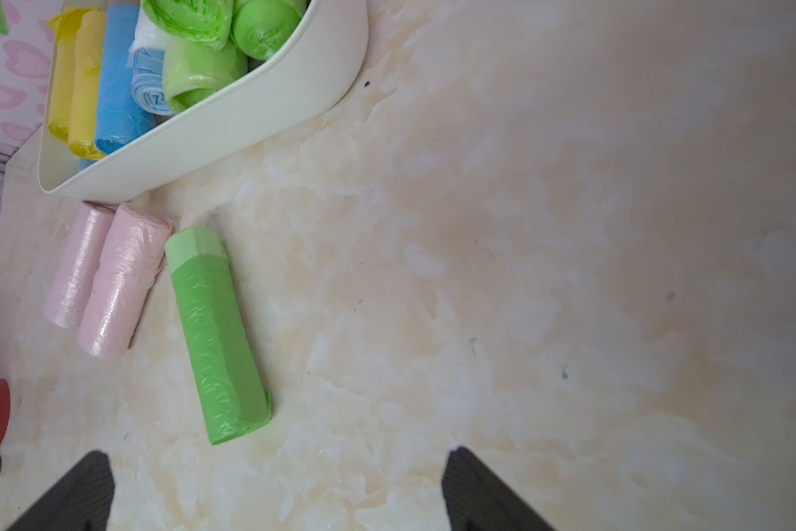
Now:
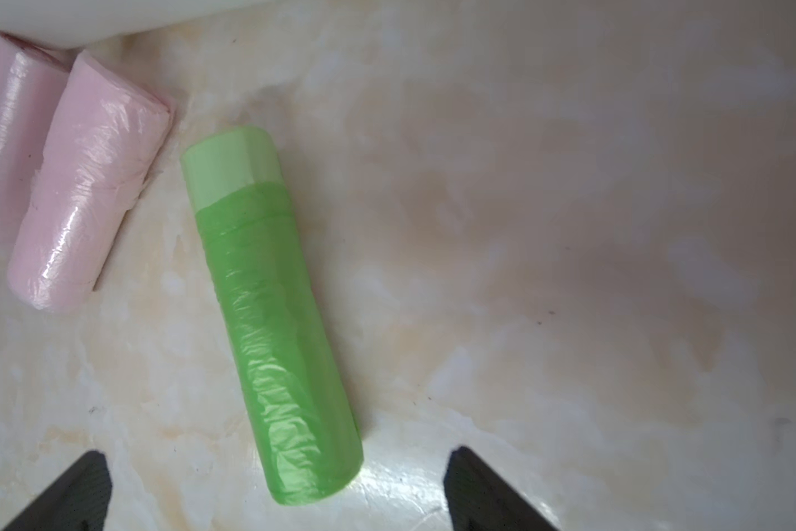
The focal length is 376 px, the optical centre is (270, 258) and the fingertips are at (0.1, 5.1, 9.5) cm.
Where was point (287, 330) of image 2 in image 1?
[213, 331]
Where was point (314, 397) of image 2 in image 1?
[228, 370]
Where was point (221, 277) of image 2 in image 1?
[181, 308]
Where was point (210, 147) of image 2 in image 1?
[176, 239]
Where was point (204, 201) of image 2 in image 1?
[173, 267]
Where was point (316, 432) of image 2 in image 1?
[228, 391]
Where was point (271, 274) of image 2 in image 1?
[205, 301]
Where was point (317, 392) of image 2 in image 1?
[231, 368]
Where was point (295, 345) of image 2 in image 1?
[217, 339]
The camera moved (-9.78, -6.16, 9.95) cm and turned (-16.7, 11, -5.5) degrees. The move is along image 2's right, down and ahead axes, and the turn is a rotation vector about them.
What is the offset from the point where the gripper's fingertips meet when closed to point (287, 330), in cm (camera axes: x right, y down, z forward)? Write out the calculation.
In image 1: (213, 331)
Lens distortion: small
Without the rotation = (213, 331) rotated by (16.7, -11, 5.5) degrees = (135, 211)
Shift in x = 135 - 287 = -152 px
Pixels from centre = 135 - 270 = -135 px
Depth = (focal length * move right - pixels from centre * move ahead) / shift = (376 * (-9.78) - (-135) * 9.95) / (-152) = (-3677.28 - (-1343.25)) / (-152) = -2334.03 / (-152) = 15.4 cm
Right of the camera = (x - centre x) * depth / focal length = (287 - 270) * 15.4 / 376 = 0.7 cm
Down from the camera = (y - centre y) * depth / focal length = (330 - 258) * 15.4 / 376 = 2.9 cm
Offset = (right, down, depth) - fingertips = (0.7, 2.9, 15.4) - (0.1, 5.1, 9.5) = (0.6, -2.2, 5.9) cm
Between the fingers? no
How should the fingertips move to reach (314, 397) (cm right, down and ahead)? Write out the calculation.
In image 1: (228, 370)
Lens distortion: small
Without the rotation = (228, 370) rotated by (16.7, -11, 5.5) degrees = (150, 251)
Shift in x = 150 - 314 = -164 px
Pixels from centre = 150 - 270 = -120 px
Depth = (focal length * move right - pixels from centre * move ahead) / shift = (376 * (-9.78) - (-120) * 9.95) / (-164) = (-3677.28 - (-1194)) / (-164) = -2483.28 / (-164) = 15.1 cm
Right of the camera ~ 1.8 cm
Down from the camera ~ 5.2 cm
Offset = (right, down, depth) - fingertips = (1.8, 5.2, 15.1) - (0.1, 5.1, 9.5) = (1.7, 0.1, 5.6) cm
Between the fingers? no
